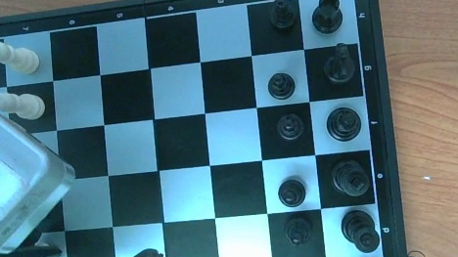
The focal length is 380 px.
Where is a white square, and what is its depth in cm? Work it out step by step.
Location: (131, 149)
Endpoints: (128, 123), (133, 173)
Apparent size = √((133 − 128)² + (173 − 123)²) = 50 px
Actual size ≈ 3.1 cm
Depth = focal length × actual size / apparent size = 380 × 3.1 / 50 = 23.6 cm
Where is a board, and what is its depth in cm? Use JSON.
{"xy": [161, 115], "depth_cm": 23.4}
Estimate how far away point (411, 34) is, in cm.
23.9
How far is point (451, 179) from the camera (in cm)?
23.5
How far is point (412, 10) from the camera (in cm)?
24.0
